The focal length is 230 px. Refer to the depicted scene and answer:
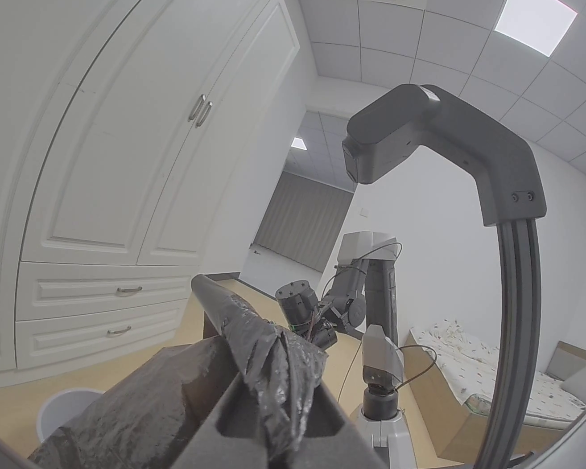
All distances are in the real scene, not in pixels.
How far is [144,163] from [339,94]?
2.780 metres

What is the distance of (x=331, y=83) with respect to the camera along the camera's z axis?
269.6 centimetres

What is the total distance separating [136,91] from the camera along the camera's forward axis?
0.483m

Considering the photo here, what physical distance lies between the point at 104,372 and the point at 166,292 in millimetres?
429

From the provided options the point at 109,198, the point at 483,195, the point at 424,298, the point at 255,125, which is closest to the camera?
the point at 483,195

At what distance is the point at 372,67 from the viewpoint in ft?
7.426

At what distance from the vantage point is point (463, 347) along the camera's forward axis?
5.531ft

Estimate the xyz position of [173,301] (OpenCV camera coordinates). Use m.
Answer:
(-0.562, 0.319, 0.987)

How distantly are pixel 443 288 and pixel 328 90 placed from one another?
106.88 inches

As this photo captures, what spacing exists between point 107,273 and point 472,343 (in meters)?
2.699

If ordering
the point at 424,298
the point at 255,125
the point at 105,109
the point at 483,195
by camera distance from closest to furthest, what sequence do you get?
the point at 483,195, the point at 105,109, the point at 255,125, the point at 424,298

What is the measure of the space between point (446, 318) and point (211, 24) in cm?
286.6

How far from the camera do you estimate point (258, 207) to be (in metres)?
2.793

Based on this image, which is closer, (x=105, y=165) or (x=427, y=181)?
(x=105, y=165)

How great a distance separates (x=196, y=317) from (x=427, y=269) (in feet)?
7.138

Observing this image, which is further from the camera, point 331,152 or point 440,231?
point 331,152

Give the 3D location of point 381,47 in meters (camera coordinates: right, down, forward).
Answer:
(0.952, -1.935, 1.917)

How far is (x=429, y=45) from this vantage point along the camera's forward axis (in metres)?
1.620

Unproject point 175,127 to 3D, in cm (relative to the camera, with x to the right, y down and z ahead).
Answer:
(-38.5, -35.6, 66.4)

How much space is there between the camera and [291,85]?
89.72 inches

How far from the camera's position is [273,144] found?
8.121ft

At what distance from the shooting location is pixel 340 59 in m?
2.310

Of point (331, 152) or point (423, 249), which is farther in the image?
point (331, 152)
